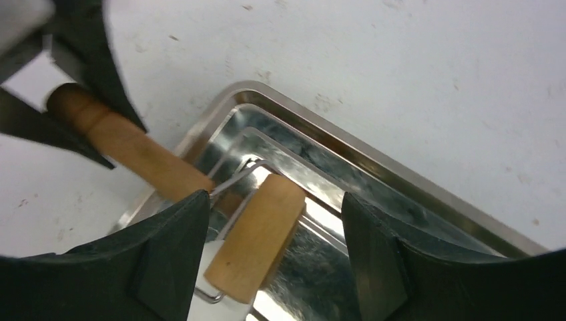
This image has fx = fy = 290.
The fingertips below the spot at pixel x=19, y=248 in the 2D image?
No.

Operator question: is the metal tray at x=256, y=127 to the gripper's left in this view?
yes

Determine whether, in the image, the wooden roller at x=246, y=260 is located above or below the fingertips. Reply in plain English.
The wooden roller at x=246, y=260 appears below the fingertips in the image.

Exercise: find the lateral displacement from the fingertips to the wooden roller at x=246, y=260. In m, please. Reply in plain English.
Approximately 0.021 m left.

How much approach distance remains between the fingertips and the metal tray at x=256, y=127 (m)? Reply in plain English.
0.128 m ahead.

